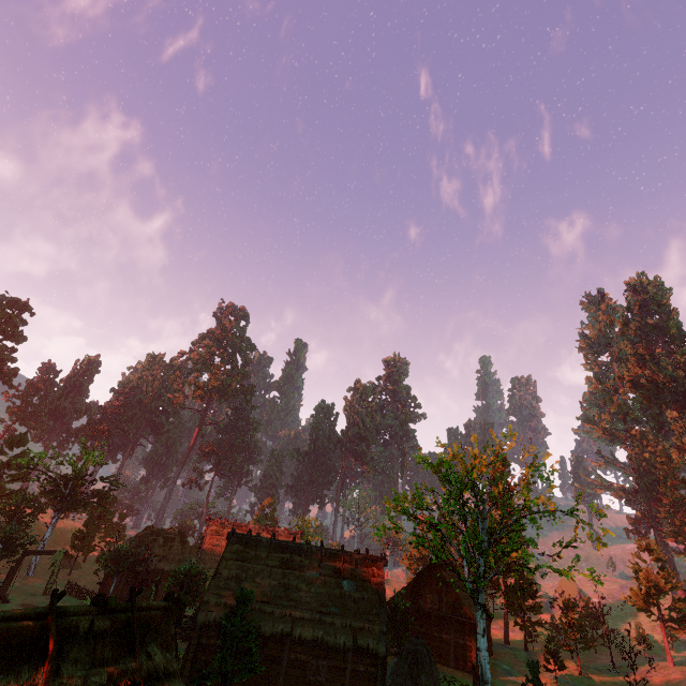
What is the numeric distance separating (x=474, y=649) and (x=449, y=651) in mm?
2311

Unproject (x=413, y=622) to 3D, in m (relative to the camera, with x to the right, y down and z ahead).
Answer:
(6.25, 24.85, 30.53)

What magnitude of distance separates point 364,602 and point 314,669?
476cm

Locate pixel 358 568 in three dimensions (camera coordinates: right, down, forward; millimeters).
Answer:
(1195, 17350, 26375)

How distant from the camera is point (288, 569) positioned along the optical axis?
25547mm

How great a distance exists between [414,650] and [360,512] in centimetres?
6008

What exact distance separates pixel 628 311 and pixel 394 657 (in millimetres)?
76540

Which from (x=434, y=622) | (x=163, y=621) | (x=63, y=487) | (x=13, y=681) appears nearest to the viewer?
(x=13, y=681)

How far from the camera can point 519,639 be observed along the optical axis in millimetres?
50844

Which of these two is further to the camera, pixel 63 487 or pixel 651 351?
pixel 651 351

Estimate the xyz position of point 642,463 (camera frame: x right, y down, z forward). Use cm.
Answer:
(5595, 2252, 6406)

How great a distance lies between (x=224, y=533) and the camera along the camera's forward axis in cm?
4297

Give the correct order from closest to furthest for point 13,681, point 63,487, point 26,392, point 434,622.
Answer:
1. point 13,681
2. point 434,622
3. point 63,487
4. point 26,392

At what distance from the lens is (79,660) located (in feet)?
26.9

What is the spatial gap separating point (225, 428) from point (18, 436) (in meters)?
38.1

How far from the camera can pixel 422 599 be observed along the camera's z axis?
33.9 m

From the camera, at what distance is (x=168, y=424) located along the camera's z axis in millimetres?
78500

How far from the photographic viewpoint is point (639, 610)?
3694 cm

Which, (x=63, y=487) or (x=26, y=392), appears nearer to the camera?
(x=63, y=487)

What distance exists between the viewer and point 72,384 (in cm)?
7181

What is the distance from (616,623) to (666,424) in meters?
38.2

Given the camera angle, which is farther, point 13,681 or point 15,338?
point 15,338

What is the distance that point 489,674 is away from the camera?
19766mm
